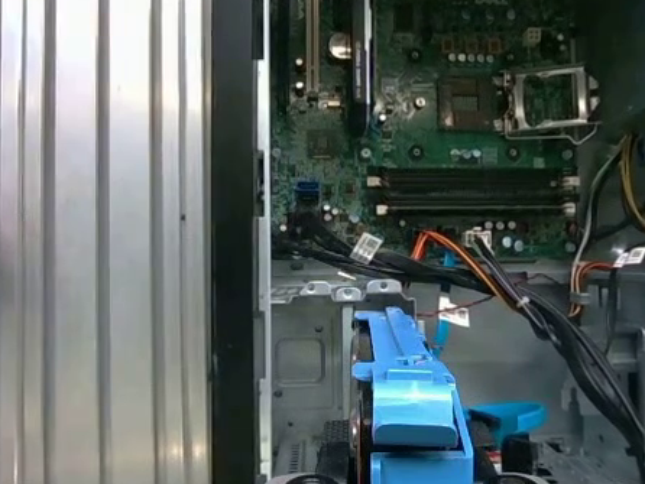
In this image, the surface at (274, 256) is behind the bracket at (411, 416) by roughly 29.9 centimetres.
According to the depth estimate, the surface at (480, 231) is 40.9 centimetres from the camera.
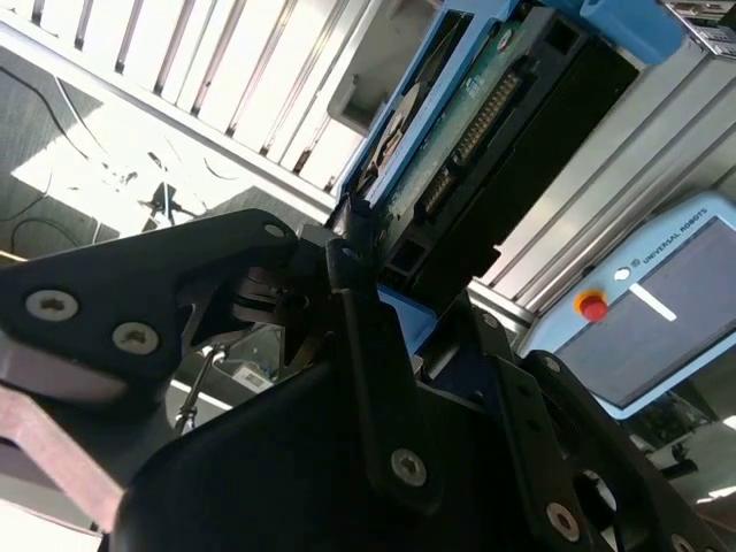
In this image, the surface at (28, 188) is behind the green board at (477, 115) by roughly 131.1 centimetres.
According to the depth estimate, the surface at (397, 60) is 43.1 centimetres from the camera.
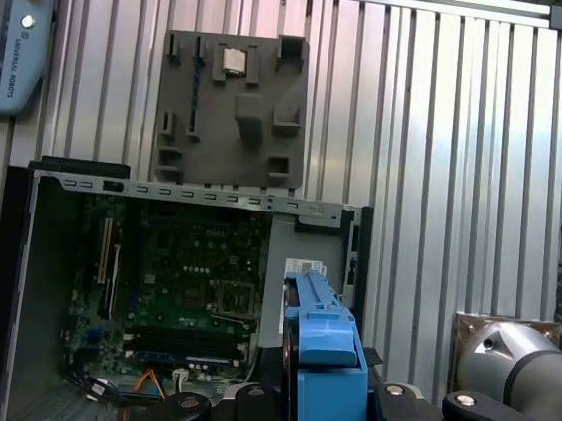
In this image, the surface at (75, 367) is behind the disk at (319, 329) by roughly 37.5 centimetres.
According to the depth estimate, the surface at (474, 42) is 59.8 centimetres from the camera.
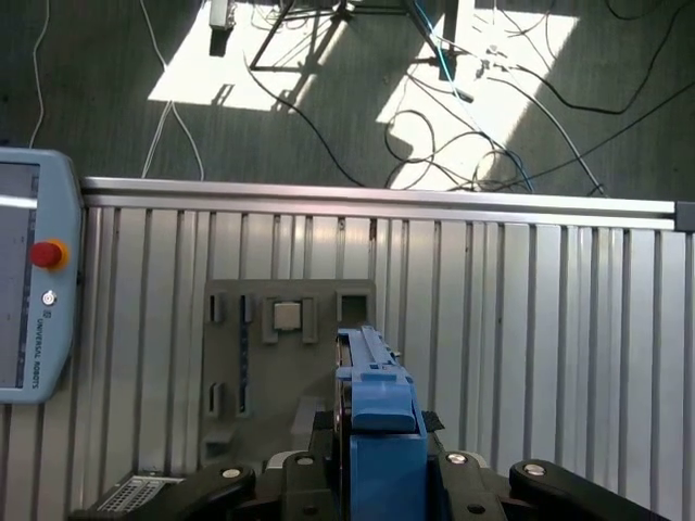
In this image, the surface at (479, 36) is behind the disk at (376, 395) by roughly 126.7 centimetres.
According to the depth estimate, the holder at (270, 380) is 51.6 centimetres from the camera.
